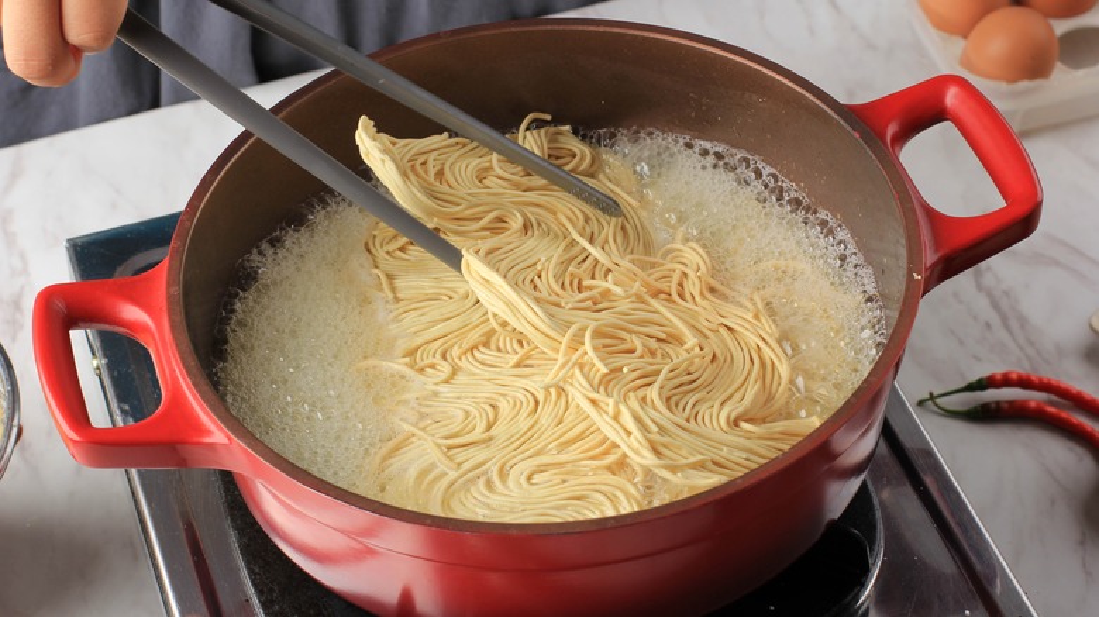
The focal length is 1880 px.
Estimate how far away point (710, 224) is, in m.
0.764
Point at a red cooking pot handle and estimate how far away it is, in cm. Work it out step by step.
Location: (992, 154)
Edge pixels: (922, 83), (995, 252)
Span in pixels = √((995 - 922)² + (252 - 83)²) = 184 px
Actual span ≈ 6.7 cm
Distance from the camera = focal length · actual span / span in pixels = 1880 · 6.7 / 184 = 68.5 cm
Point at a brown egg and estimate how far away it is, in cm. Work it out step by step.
Location: (1010, 45)
Edge pixels: (963, 51), (1056, 41)
Span in pixels = √((1056 - 963)² + (51 - 41)²) = 94 px
Actual span ≈ 4.4 cm
Distance from the camera = focal length · actual span / span in pixels = 1880 · 4.4 / 94 = 88.0 cm
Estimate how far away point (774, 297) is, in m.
0.732
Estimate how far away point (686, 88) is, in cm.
76.3
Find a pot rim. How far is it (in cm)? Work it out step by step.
Location: (617, 520)
Edge pixels: (178, 351), (922, 244)
Span in pixels = √((922 - 178)² + (351 - 244)²) = 752 px
Actual span ≈ 24.7 cm
Distance from the camera = focal length · actual span / span in pixels = 1880 · 24.7 / 752 = 61.8 cm
